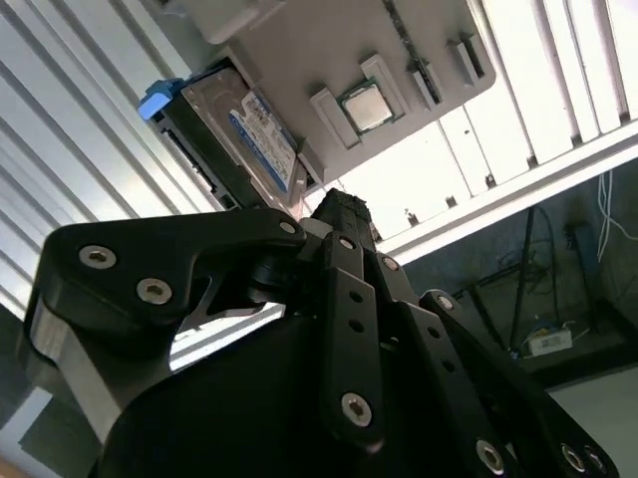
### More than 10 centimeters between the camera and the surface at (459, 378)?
Nope

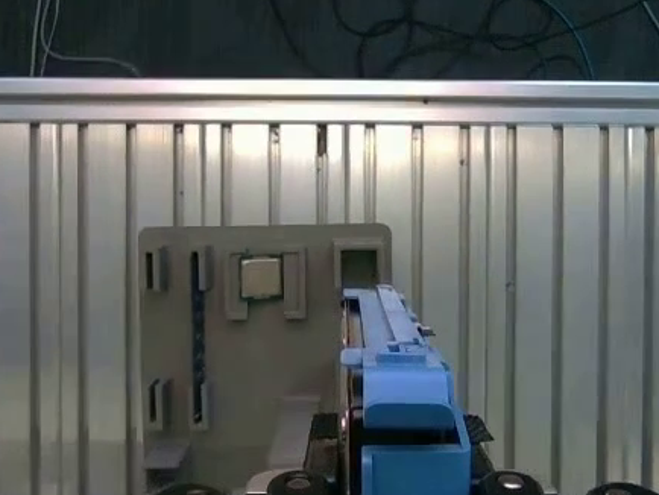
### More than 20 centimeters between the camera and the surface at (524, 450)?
Yep

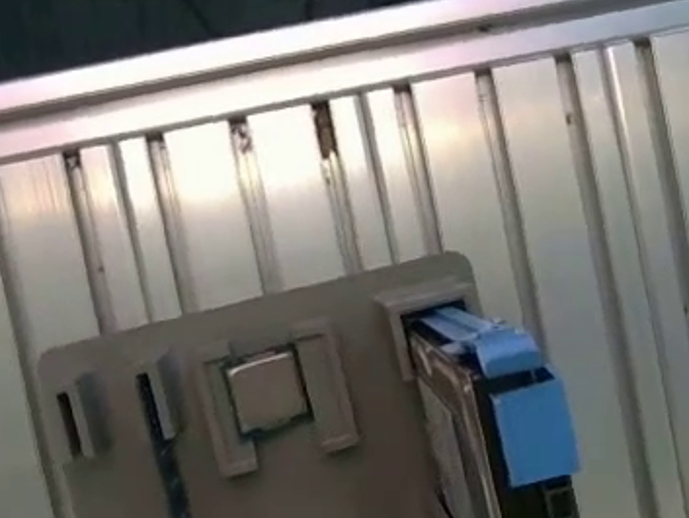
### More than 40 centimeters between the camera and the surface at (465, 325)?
Nope

